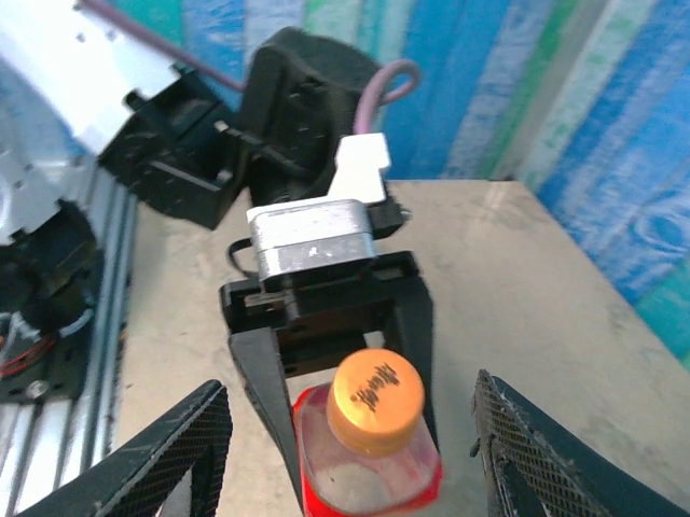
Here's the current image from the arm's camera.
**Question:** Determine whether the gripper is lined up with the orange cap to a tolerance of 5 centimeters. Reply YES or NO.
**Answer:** YES.

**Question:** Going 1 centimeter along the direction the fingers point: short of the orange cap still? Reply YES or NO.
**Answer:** YES.

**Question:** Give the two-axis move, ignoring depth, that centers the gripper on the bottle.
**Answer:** Right: 0.8 centimeters, down: 6.7 centimeters.

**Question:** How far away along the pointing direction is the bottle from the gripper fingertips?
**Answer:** About 2.9 centimeters.

